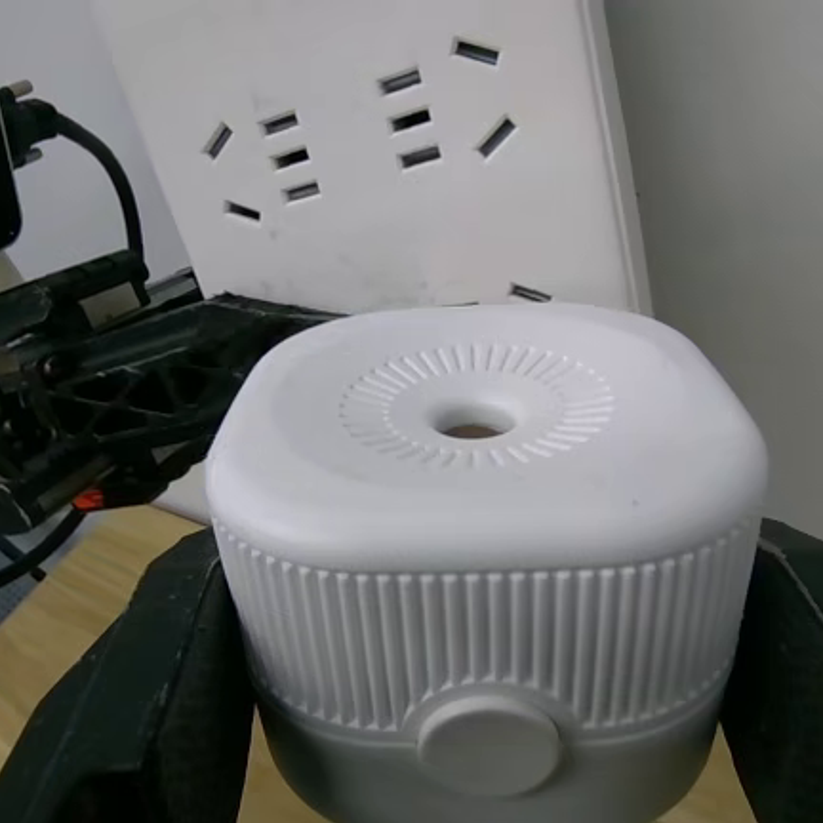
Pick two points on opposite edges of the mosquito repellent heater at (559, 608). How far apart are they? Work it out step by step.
Actual span ≈ 4.9 cm
Endpoints: (237, 608), (743, 608)
Span in the image = 743 − 237 = 506 px
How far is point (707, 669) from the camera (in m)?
0.070
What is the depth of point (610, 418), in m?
0.077
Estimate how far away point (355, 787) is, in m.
0.074
